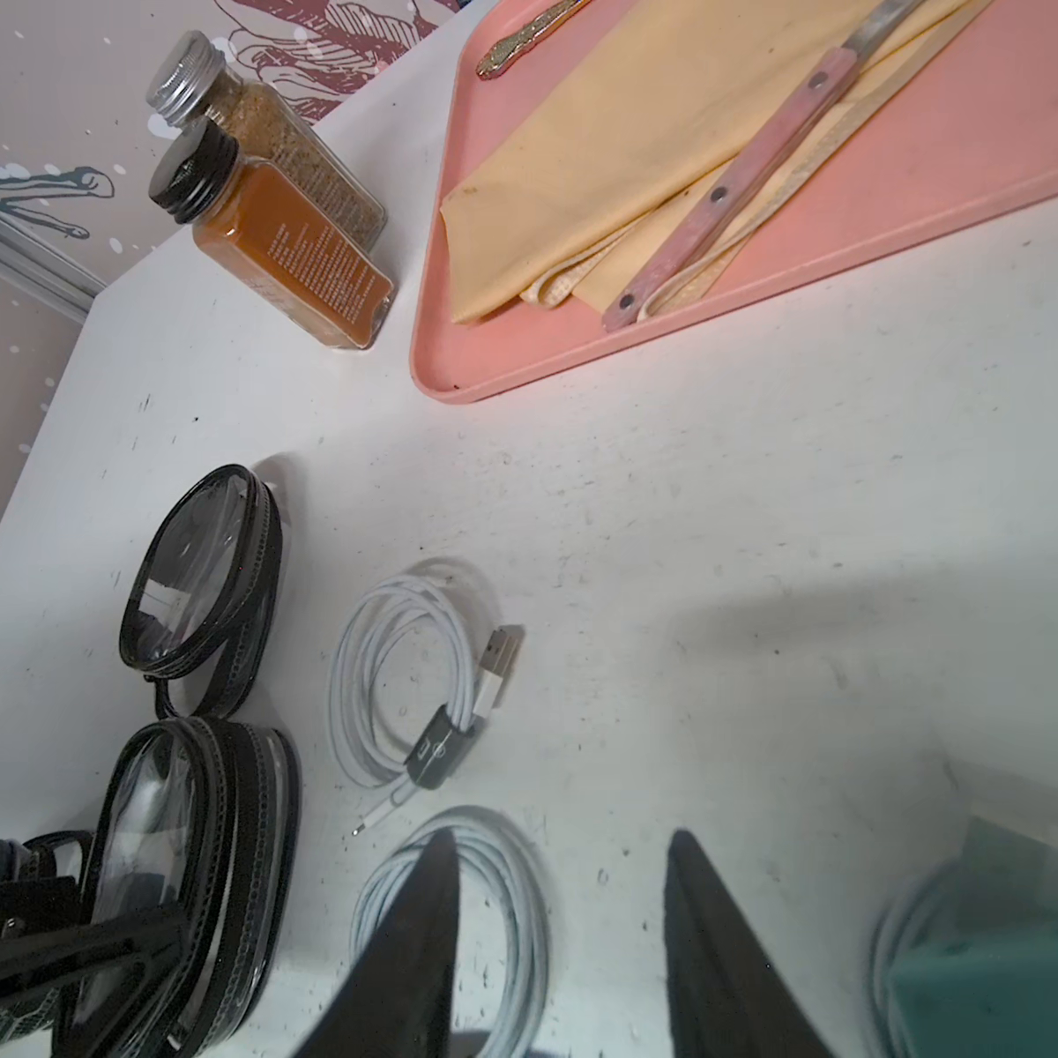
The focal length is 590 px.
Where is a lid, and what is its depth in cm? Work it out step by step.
Pixel: (203, 156)
Opposite edges: (166, 209), (223, 130)
Size in pixels = sqrt((223 - 166)^2 + (209 - 130)^2) = 97 px
Physical size: about 3.9 cm
Depth = focal length * physical size / size in pixels = 590 * 3.9 / 97 = 23.7 cm
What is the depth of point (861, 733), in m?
0.14
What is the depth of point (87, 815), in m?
0.31
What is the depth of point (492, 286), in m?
0.25
